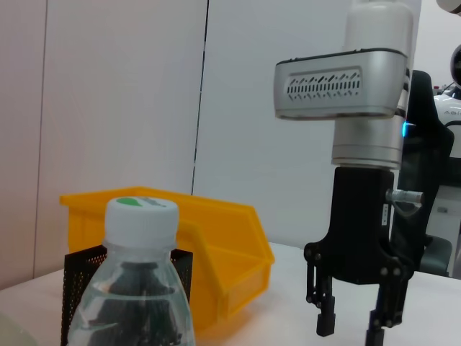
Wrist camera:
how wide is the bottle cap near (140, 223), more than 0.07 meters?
No.
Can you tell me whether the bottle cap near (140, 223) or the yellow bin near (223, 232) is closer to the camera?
That's the bottle cap.
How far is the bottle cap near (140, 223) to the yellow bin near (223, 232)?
Estimated: 14.5 inches.
